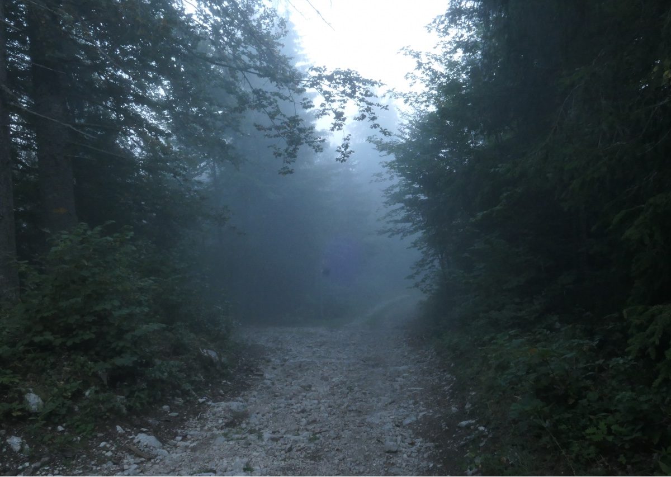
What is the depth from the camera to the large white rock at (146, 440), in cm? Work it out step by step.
Opposite edges: (134, 437), (162, 445)
Real size across the line of sight ≈ 37.0 cm
Apparent size = √((162 − 134)² + (445 − 437)²) = 29 px
Focal length ≈ 480 px
Depth = focal length × real size ÷ apparent size = 480 × 37.0 ÷ 29 = 612.4 cm
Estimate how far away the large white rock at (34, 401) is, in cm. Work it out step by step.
Opposite edges: (32, 391), (32, 412)
Real size across the line of sight ≈ 25.2 cm
Apparent size = 412 − 391 = 21 px
Depth = focal length × real size ÷ apparent size = 480 × 25.2 ÷ 21 = 576.0 cm
